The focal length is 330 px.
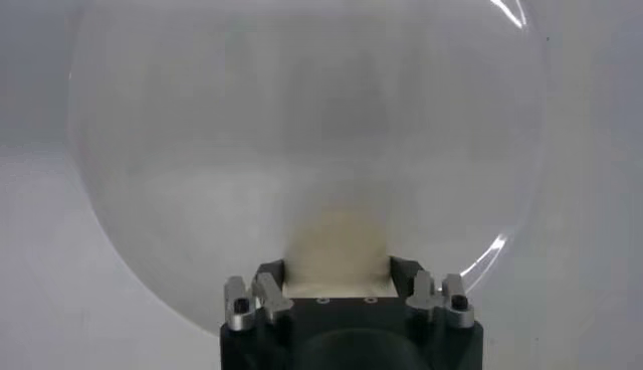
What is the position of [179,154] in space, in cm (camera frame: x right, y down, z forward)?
(-9.9, -2.5, 22.6)

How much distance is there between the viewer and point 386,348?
0.131m

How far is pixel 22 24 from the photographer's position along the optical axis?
0.207 m

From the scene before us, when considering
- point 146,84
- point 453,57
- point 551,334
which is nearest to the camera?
point 146,84

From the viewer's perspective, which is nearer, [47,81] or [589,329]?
[47,81]

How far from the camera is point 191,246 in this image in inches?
9.20

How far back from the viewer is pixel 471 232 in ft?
0.853

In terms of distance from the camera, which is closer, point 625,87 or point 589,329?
point 625,87

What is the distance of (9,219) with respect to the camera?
21.8cm

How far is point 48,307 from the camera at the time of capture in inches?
8.96

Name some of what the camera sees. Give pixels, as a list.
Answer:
- bun [337,246]

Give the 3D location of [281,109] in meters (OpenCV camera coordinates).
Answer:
(-0.032, -0.061, 0.248)

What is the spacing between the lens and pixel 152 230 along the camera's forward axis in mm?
227

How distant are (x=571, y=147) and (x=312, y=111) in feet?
0.709

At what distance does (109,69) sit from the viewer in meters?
0.197

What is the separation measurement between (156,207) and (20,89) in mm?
111

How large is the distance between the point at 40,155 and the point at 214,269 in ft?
0.456
